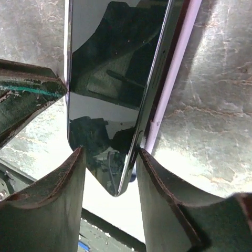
[request] Relative to my gripper, is the case seen at (172, 69) on the left or the right?
[reply] Right, I think.
[request] Is the phone seen at (113, 63) within a radius of 40 millimeters around the gripper fingertips? Reply YES or NO.
[reply] NO.
[request] how far do the fingers have to go forward to get to the case seen at (172, 69)
[reply] Approx. 24 millimeters.
